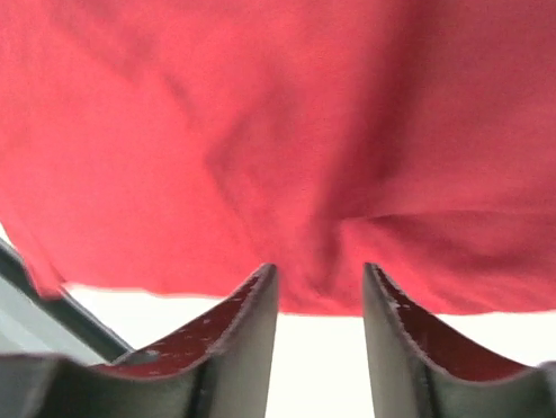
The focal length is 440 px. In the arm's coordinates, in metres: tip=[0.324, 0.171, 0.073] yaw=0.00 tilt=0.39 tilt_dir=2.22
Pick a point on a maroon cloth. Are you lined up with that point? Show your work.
Maroon cloth: pixel (457, 113)
Spot straight below the gripper: (351, 193)
Error right in the picture ≈ 0.038 m
Error up in the picture ≈ 0.042 m
Picture right, in the arm's axes = (cos(yaw), sin(yaw)) = (cos(0.00), sin(0.00)) = (1.000, 0.000)
Picture up, in the arm's axes = (-sin(yaw), cos(yaw)) = (0.000, 1.000)
Move = error right × picture right + error up × picture up = 0.038 × (1.000, 0.000) + 0.042 × (0.000, 1.000) = (0.038, 0.042) m
New position = tip + move = (0.324, 0.171) + (0.038, 0.042) = (0.362, 0.213) m
Distance to move = √(0.038² + 0.042²) = 0.057 m
Lined up (within 0.02 m)? 0.057 ≥ 0.02, so no
